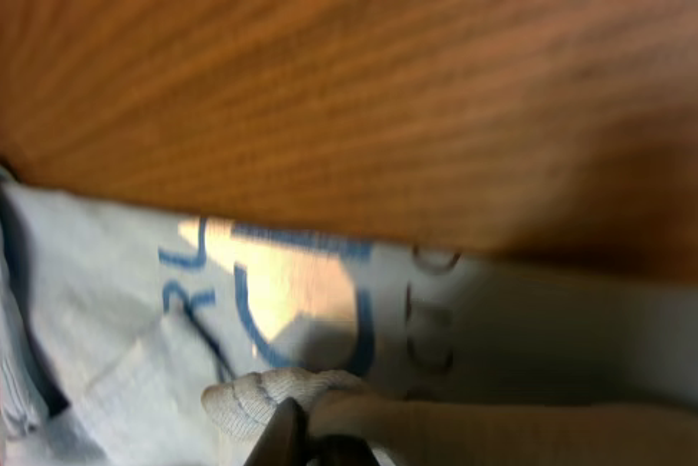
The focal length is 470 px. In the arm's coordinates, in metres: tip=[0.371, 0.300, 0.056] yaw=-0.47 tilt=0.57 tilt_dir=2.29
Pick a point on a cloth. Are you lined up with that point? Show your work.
Cloth: pixel (151, 301)
Going straight down, the gripper lands at: (410, 332)
Gap right in the picture ≈ -0.116 m
Gap up in the picture ≈ -0.010 m, after correcting for the viewing angle (in raw pixels, the point is above the landing spot)
Picture right, in the arm's axes = (cos(yaw), sin(yaw)) = (cos(-0.47), sin(-0.47)) = (0.892, -0.453)
Picture up, in the arm's axes = (-sin(yaw), cos(yaw)) = (0.453, 0.892)
Move = gap right · picture right + gap up · picture up = -0.116 · (0.892, -0.453) + (-0.010) · (0.453, 0.892) = (-0.108, 0.044) m
New position = tip + move = (0.371, 0.300) + (-0.108, 0.044) = (0.263, 0.344) m
Distance to move = √((-0.108)² + 0.044²) = 0.117 m
Lined up (within 0.02 m)? 0.117 ≥ 0.02, so no
